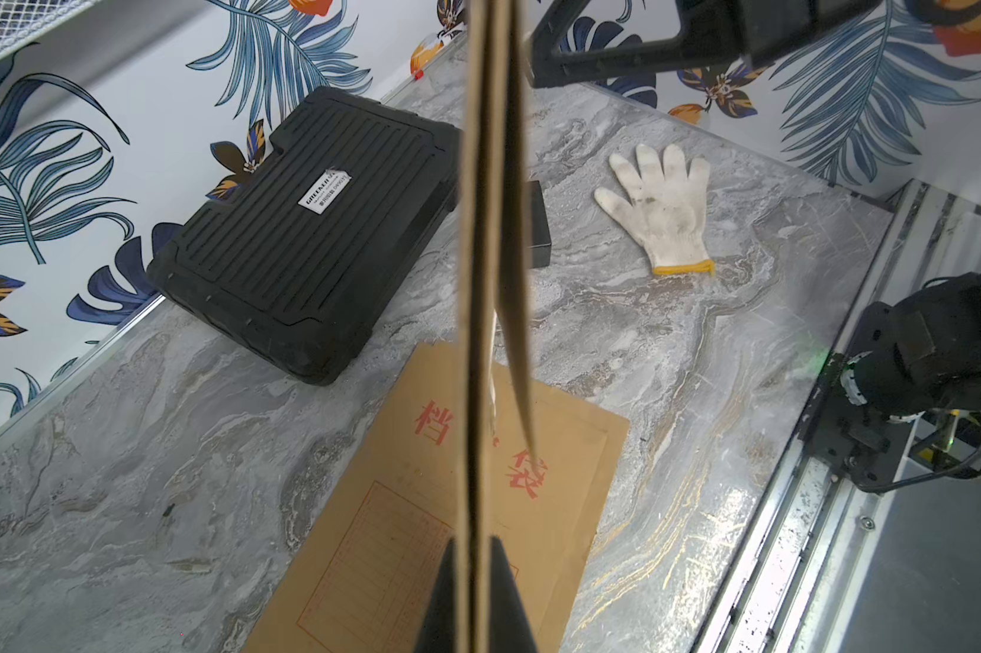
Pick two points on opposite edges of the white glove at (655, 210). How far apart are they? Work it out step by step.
True span ≈ 12.7 cm
Opposite edges: (607, 213), (706, 207)
Span in pixels = √((706 − 607)² + (213 − 207)²) = 99 px
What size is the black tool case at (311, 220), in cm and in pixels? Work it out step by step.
True span ≈ 35.0 cm
Opposite edges: (234, 339), (386, 107)
Span in pixels = √((386 − 234)² + (339 − 107)²) = 277 px
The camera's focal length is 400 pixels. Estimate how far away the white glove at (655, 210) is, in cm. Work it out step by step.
Distance from the camera = focal length × true span ÷ span in pixels = 400 × 12.7 ÷ 99 = 51.3 cm
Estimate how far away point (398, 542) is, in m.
0.396
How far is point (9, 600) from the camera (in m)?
0.403
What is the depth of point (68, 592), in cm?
40.2
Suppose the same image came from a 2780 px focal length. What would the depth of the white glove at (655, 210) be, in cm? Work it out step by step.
Distance from the camera = focal length × true span ÷ span in pixels = 2780 × 12.7 ÷ 99 = 356.6 cm
